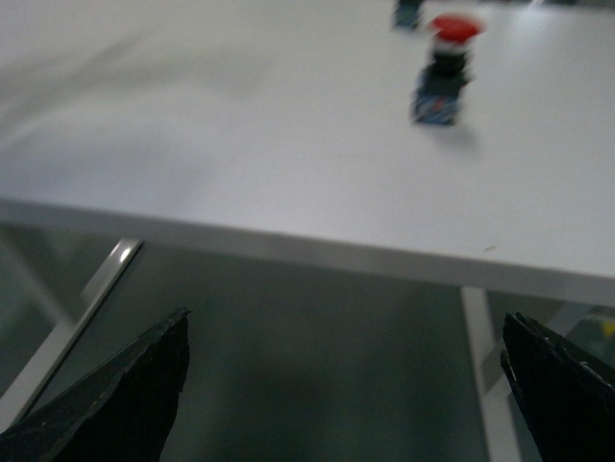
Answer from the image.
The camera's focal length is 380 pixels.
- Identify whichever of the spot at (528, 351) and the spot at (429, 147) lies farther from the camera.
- the spot at (429, 147)
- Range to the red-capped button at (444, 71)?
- 11.9 in
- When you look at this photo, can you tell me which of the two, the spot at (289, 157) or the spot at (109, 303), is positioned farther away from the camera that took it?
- the spot at (109, 303)
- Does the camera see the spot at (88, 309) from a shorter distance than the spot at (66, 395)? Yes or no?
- no
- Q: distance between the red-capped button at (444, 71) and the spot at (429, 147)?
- 2.4 in
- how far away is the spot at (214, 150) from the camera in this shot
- 11.9 in
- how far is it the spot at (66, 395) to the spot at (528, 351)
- 3.8 in
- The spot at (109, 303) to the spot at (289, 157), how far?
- 31.6 in
